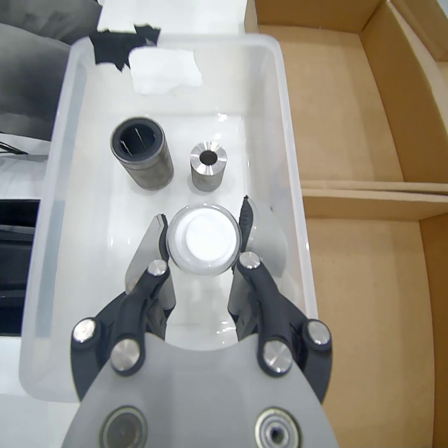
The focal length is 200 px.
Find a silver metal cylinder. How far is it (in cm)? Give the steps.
Position in the image: (139, 144)
Edges: (123, 122), (169, 181)
Size in the image = √((169 - 123)² + (181 - 122)²) = 75 px
True size ≈ 7.7 cm
Depth = focal length × true size / size in the image = 200 × 7.7 / 75 = 20.5 cm
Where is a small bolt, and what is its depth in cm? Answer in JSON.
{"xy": [84, 330], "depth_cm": 6.7}
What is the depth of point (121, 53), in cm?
19.2
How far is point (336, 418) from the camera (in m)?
0.199
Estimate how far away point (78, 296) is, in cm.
21.9
